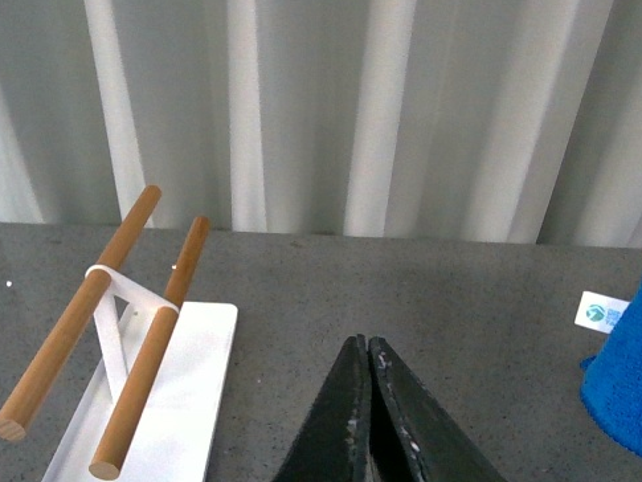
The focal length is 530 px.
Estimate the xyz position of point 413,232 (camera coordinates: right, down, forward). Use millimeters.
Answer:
(121, -11, 693)

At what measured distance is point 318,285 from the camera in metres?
0.576

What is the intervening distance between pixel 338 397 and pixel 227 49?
1.796ft

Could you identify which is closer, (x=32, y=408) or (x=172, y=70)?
(x=32, y=408)

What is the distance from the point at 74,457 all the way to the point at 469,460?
38.7 cm

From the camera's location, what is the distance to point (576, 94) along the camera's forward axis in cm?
57.6

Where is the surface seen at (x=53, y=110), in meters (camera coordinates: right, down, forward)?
(-0.311, -0.152, 0.607)

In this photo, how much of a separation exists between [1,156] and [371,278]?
446 mm

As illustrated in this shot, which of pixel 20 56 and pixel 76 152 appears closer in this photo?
pixel 20 56

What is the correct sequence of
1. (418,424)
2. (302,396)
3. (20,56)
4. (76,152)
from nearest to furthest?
(418,424) → (302,396) → (20,56) → (76,152)

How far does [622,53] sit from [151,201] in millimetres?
523

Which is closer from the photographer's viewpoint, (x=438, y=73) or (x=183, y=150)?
(x=438, y=73)

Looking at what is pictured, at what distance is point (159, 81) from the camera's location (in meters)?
0.566

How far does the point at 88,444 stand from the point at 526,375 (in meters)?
0.371

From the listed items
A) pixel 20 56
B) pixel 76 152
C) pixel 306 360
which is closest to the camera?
pixel 306 360

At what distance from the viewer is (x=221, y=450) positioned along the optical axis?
387mm

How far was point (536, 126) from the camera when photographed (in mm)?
583

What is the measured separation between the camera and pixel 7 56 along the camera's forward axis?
0.548 m

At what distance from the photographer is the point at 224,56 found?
57.2 cm

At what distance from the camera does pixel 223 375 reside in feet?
1.452

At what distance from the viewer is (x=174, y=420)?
40.2 centimetres

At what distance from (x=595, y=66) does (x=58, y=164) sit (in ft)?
2.091

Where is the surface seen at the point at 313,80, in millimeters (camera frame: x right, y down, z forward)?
(-9, -178, 585)
